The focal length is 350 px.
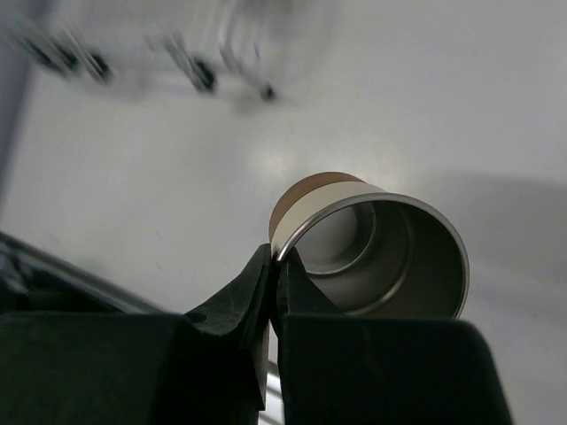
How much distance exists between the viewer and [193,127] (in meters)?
0.45

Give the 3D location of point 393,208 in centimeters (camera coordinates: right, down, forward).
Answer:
(5.2, -0.1, 17.4)

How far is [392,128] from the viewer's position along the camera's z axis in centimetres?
34.3

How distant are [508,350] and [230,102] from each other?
38.5 centimetres

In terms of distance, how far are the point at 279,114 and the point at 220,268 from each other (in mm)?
191

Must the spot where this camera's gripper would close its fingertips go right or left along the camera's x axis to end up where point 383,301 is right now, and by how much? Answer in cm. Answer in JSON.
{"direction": "right", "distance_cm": 5.2}

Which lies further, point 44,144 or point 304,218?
point 44,144

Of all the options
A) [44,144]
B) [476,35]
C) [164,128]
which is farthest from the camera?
[44,144]

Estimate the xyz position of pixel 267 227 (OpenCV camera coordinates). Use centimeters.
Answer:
(-2.5, 1.8, 38.7)

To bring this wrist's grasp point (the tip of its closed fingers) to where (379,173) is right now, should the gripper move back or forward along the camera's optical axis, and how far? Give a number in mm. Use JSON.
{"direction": "forward", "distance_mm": 194}

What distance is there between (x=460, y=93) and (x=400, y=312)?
0.24 meters

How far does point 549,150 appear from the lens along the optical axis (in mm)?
286

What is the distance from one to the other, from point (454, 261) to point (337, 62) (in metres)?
0.30

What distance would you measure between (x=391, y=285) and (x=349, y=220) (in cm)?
4.0

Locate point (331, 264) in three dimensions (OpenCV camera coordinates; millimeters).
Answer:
(23, 29, 189)

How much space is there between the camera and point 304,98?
390mm

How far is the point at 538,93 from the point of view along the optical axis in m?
0.29

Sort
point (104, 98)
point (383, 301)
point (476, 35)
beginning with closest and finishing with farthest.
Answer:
point (383, 301) → point (476, 35) → point (104, 98)

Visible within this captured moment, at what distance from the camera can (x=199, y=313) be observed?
7.7 cm

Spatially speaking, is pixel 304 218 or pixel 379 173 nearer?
pixel 304 218

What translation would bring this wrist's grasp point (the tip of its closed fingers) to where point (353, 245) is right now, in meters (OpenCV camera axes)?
(0.040, 0.001, 0.040)

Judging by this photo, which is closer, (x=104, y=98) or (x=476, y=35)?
(x=476, y=35)

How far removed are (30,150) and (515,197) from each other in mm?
726

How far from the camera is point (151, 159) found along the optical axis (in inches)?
18.75

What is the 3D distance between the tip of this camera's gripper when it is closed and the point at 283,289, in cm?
5.5

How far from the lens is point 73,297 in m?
0.49

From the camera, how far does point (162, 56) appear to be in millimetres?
495
